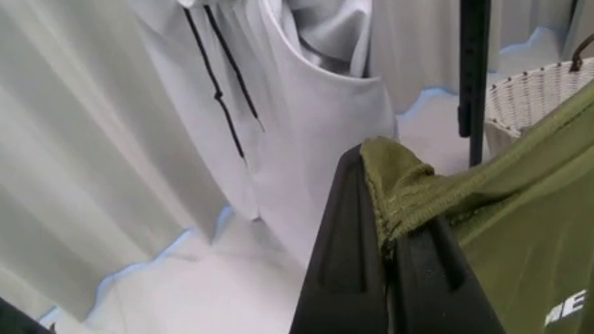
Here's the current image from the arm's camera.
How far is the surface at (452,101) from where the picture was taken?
Somewhere near 60.1 inches.

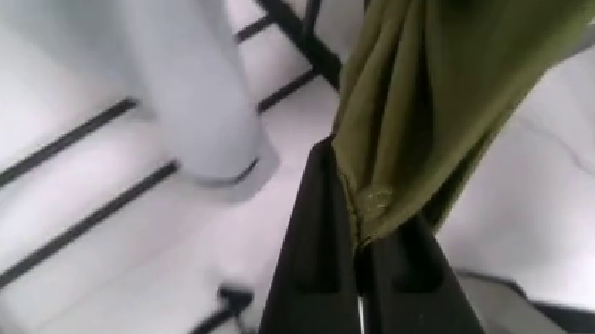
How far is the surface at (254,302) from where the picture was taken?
Somewhere near 29.0 inches.

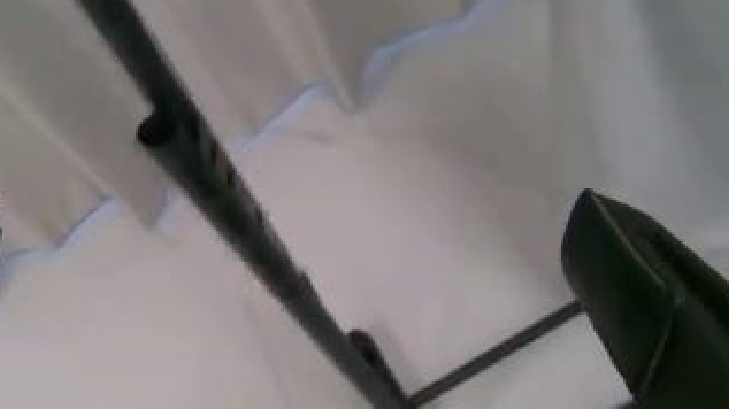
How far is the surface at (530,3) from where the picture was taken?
Somewhere near 52.5 inches.

